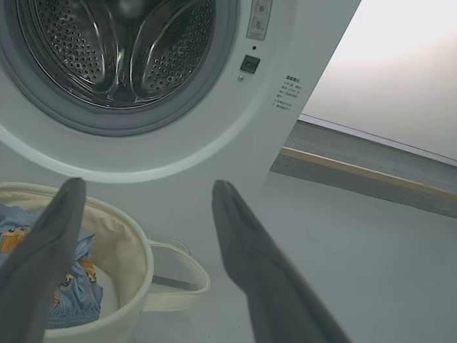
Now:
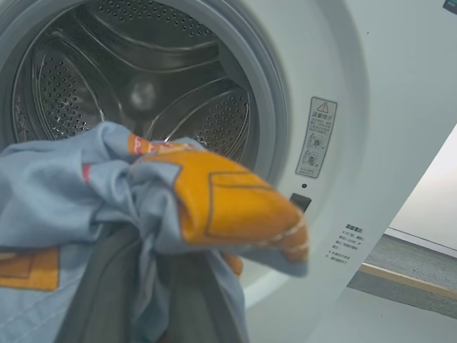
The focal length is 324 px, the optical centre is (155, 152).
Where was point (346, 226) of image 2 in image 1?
[286, 77]
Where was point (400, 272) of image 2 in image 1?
[379, 170]
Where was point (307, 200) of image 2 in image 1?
[257, 60]
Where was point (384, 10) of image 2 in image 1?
out of view
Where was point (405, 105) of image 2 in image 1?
out of view
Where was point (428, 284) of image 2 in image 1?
[405, 180]
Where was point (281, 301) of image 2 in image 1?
[242, 146]
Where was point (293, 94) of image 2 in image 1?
out of view
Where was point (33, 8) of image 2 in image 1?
out of view
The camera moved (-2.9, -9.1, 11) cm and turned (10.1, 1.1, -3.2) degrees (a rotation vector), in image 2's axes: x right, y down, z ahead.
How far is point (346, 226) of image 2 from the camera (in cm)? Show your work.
Match in image 1: (286, 77)
Lens distortion: small
With the camera's turn undone = (286, 77) rotated by (-10.1, -1.1, 3.2) degrees = (278, 143)
Parallax in y = 143 - 226 = -83 px
Pixels from centre = 143 - 152 = -9 px
Depth = (focal length · move down - pixels from centre · move ahead) / parallax = (324 · (-9.1) - (-9) · 11) / (-83) = (-2948.4 - (-99)) / (-83) = -2849.4 / (-83) = 34.3 cm
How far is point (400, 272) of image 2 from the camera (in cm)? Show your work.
Match in image 1: (379, 170)
Lens distortion: too large to triangulate
Depth by eye ≈ 113.2 cm
